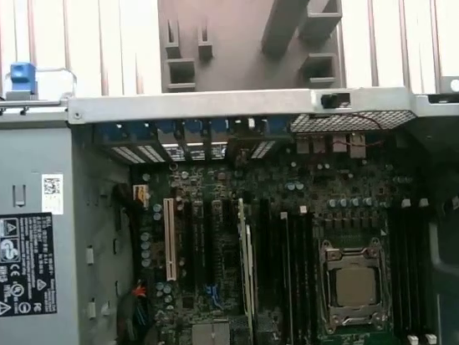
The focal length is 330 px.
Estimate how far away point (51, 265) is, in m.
0.21
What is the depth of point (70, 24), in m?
0.38
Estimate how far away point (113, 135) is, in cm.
24.8
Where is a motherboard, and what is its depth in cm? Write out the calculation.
Location: (336, 218)
Edge pixels: (140, 273), (429, 261)
Size in the image = sqrt((429 - 140)^2 + (273 - 261)^2) = 289 px
Physical size ≈ 32.1 cm
Depth = focal length * physical size / size in the image = 330 * 32.1 / 289 = 36.7 cm
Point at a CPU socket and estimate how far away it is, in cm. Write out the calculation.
Location: (354, 290)
Edge pixels: (352, 248), (356, 324)
Size in the image = sqrt((356 - 352)^2 + (324 - 248)^2) = 76 px
Physical size ≈ 8.3 cm
Depth = focal length * physical size / size in the image = 330 * 8.3 / 76 = 36.0 cm
